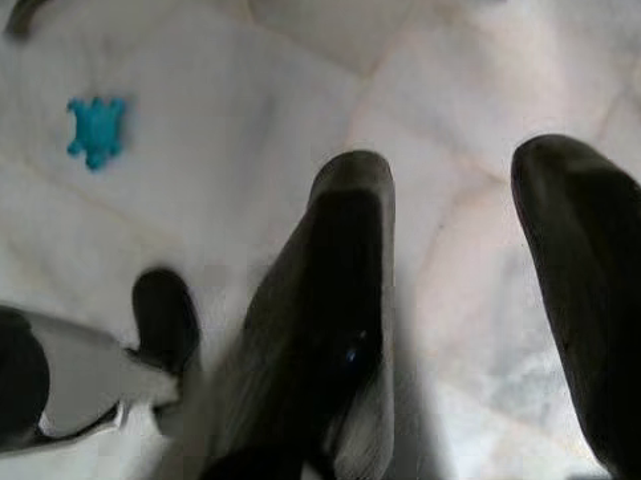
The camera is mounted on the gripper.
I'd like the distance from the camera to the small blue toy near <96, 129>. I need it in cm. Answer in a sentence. The camera sees the small blue toy near <96, 129> at a depth of 65 centimetres.
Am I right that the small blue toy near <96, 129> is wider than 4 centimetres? yep
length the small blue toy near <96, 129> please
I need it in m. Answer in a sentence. The real-world length of the small blue toy near <96, 129> comes to approximately 0.09 metres.
